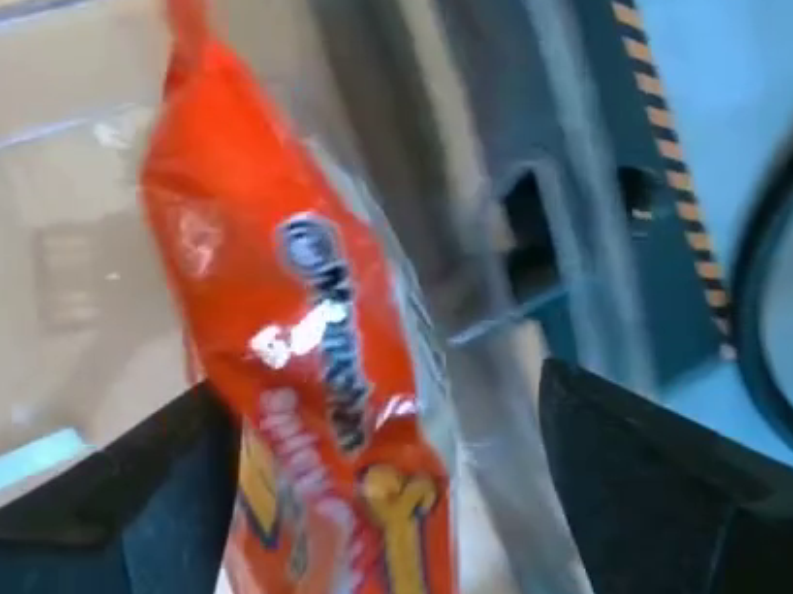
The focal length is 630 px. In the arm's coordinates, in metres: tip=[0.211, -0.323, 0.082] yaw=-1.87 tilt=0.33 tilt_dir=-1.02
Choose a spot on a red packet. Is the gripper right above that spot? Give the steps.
Red packet: pixel (295, 395)
Going straight down, the gripper lands at: (379, 403)
Error right in the image ~ -0.018 m
Error up in the image ~ 0.007 m
Image right, in the arm's axes = (cos(yaw), sin(yaw)) = (cos(-1.87), sin(-1.87)) = (-0.295, -0.956)
Image up, in the arm's axes = (-sin(yaw), cos(yaw)) = (0.956, -0.295)
Move = error right * image right + error up * image up = -0.018 * (-0.295, -0.956) + 0.007 * (0.956, -0.295) = (0.012, 0.015) m
Target = tip + move = (0.211, -0.323) + (0.012, 0.015) = (0.223, -0.308) m
Distance to move = sqrt(0.012**2 + 0.015**2) = 0.019 m
Lined up (within 0.02 m)? 0.019 < 0.02, so yes
